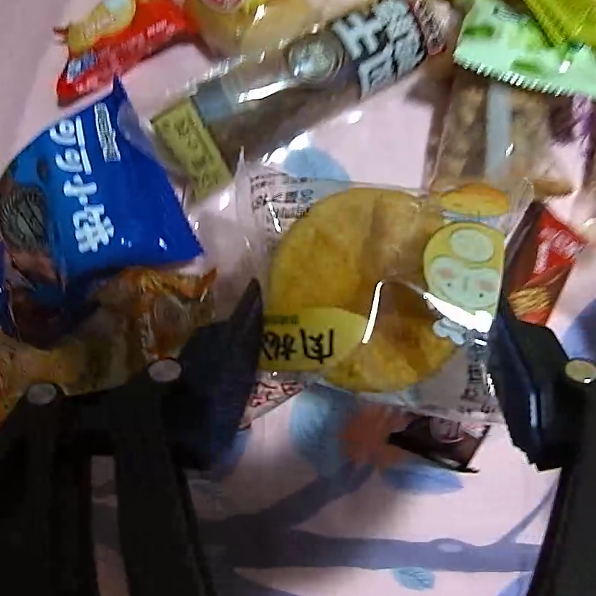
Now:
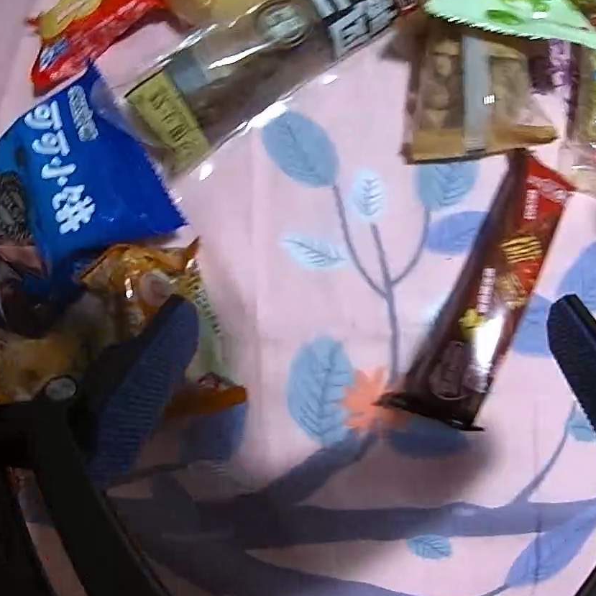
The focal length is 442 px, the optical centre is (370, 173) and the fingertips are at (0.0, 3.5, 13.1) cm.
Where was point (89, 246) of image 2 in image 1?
[106, 266]
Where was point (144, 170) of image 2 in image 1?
[166, 196]
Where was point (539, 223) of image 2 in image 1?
[548, 276]
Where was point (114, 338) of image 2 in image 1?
[126, 356]
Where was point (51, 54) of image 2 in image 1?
[78, 68]
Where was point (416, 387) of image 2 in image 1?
[417, 427]
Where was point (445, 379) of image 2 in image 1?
[444, 422]
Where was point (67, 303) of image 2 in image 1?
[79, 318]
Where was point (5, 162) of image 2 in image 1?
[26, 173]
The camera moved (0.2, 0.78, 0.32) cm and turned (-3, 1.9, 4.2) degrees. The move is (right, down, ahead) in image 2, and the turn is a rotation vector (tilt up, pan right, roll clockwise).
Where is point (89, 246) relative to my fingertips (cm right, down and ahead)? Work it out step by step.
Same point in image 1: (106, 266)
Lens distortion: too large to triangulate
Depth by eye: about 12.9 cm
Right of the camera: about -9.7 cm
Down from the camera: about 2.5 cm
Offset = (right, down, depth) - fingertips = (-9.7, 2.5, 12.9) - (0.0, 3.5, 13.1) = (-9.7, -1.0, -0.2) cm
Would closing now pinch that exact spot? no
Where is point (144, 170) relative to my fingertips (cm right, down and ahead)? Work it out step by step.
Same point in image 1: (166, 196)
Lens distortion: too large to triangulate
Depth by eye: about 15.0 cm
Right of the camera: about -8.5 cm
Down from the camera: about -0.1 cm
Offset = (right, down, depth) - fingertips = (-8.5, -0.1, 15.0) - (0.0, 3.5, 13.1) = (-8.5, -3.6, 1.9) cm
Would closing now pinch that exact spot? no
